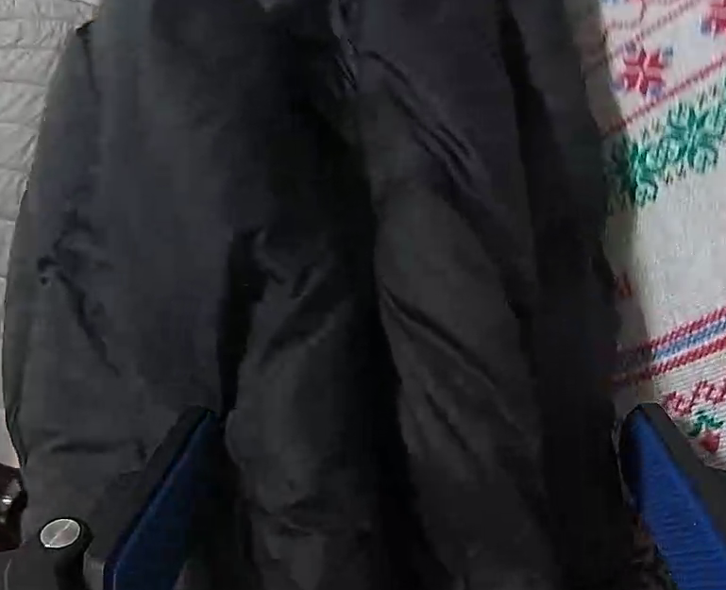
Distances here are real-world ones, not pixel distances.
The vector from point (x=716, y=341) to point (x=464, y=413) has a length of 54 millimeters.
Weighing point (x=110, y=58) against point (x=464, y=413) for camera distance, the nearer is point (x=464, y=413).
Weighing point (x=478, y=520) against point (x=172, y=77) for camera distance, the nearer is point (x=478, y=520).
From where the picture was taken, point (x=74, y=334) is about 145 millimeters away.
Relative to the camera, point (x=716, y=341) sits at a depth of 102 millimeters.
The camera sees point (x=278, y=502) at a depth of 104 millimeters.
